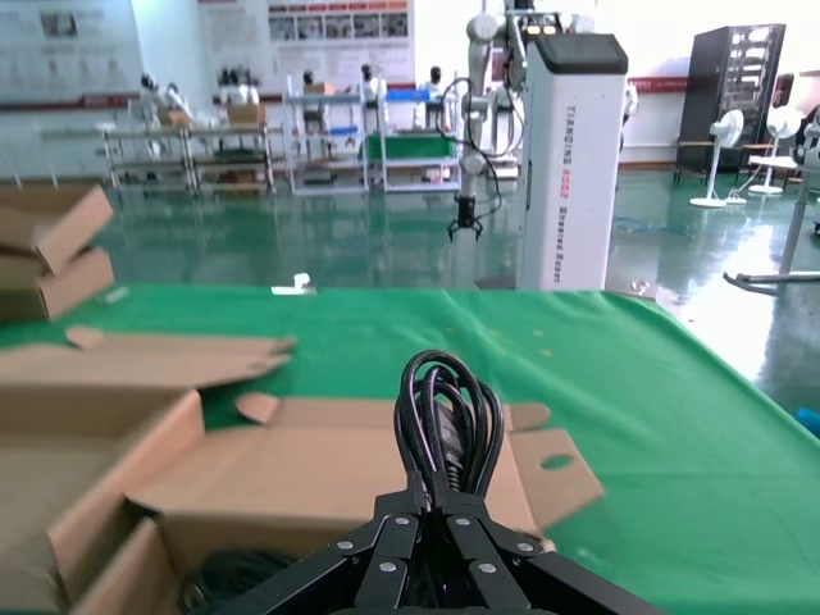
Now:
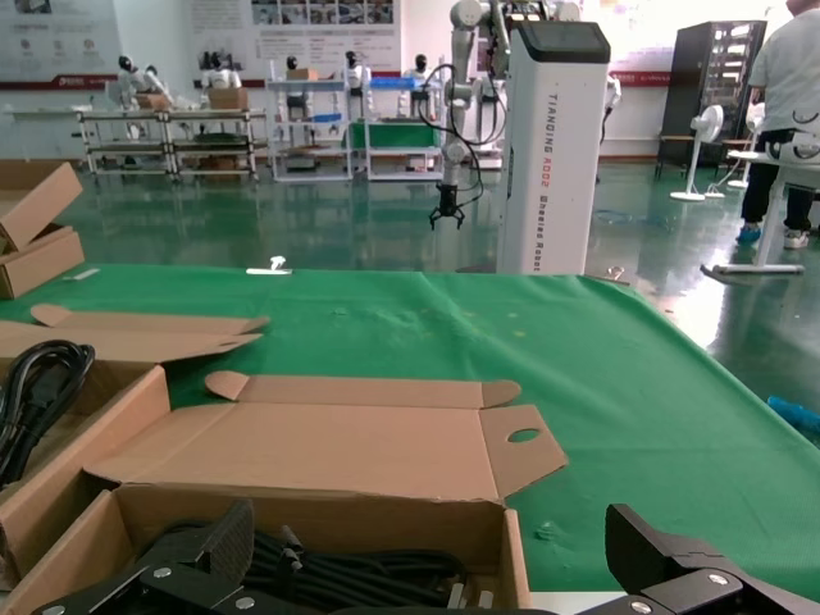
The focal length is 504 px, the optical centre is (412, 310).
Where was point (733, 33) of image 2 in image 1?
[751, 37]
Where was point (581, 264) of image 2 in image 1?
[601, 276]
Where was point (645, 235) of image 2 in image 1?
[664, 242]
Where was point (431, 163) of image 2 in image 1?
[446, 173]
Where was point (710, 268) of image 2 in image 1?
[733, 276]
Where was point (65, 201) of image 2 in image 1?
[97, 224]
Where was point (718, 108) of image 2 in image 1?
[737, 112]
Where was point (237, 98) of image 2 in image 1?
[255, 113]
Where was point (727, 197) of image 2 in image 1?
[748, 203]
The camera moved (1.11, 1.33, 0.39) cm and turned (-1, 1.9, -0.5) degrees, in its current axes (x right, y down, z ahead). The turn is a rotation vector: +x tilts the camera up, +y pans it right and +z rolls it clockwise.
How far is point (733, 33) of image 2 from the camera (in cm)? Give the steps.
In image 1: (751, 37)
Lens distortion: small
Corrected for the turn = (751, 37) rotated by (1, -1.9, 0.5) degrees = (733, 34)
Parallax in y = 34 − 33 = 1 px, too small to triangulate
Estimated depth ≈ 537.0 cm
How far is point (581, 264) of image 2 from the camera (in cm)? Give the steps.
In image 1: (601, 276)
Lens distortion: small
Corrected for the turn = (601, 276) rotated by (1, -1.9, 0.5) degrees = (583, 269)
Parallax in y = 269 − 264 = 5 px, too small to triangulate
Estimated depth ≈ 170.1 cm
